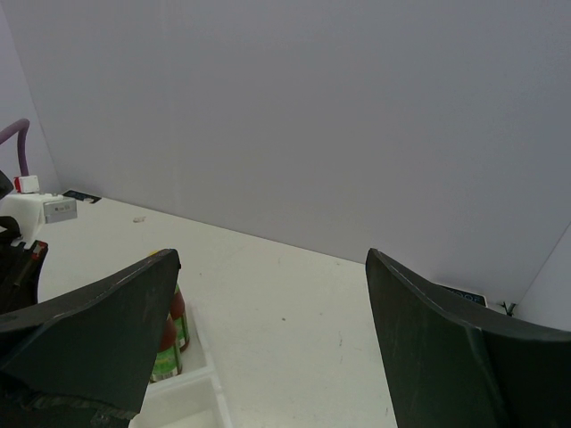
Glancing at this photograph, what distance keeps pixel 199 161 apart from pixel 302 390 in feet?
1.73

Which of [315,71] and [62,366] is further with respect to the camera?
[315,71]

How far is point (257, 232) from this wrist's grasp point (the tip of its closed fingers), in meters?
0.71

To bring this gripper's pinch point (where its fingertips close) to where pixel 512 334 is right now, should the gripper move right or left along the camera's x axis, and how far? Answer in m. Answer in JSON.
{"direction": "right", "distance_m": 0.046}

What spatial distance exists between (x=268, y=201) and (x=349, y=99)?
11.39 inches

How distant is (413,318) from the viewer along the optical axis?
97 mm

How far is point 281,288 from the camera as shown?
724mm

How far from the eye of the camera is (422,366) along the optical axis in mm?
91

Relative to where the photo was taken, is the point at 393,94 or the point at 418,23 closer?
the point at 418,23

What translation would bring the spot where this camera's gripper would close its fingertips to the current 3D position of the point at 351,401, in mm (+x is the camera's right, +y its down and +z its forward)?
(107, 264, 385)

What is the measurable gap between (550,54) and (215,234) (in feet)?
2.36

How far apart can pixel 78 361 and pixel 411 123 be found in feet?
2.10

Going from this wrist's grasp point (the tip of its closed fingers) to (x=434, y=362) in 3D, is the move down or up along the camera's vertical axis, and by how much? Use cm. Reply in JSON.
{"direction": "down", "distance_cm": 1.8}

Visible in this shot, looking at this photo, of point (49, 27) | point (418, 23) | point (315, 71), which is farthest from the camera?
point (49, 27)

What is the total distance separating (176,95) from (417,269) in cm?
64.5

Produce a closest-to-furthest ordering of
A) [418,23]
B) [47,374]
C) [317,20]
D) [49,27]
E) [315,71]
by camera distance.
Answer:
[47,374] < [418,23] < [317,20] < [315,71] < [49,27]

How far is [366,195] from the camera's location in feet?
2.37

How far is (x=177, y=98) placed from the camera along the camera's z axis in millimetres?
738

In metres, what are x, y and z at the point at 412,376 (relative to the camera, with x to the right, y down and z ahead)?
(0.036, 0.044, 0.098)

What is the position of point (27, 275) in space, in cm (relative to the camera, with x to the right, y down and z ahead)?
(-22.4, 4.8, 30.0)

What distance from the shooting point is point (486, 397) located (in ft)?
0.21

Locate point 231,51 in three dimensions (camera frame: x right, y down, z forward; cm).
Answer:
(-10.2, -31.6, 65.3)

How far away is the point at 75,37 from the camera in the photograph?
2.417 feet

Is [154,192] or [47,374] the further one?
[154,192]

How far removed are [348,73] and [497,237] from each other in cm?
43.0

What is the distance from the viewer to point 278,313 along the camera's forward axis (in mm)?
668

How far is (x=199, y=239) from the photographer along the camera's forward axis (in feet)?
2.74
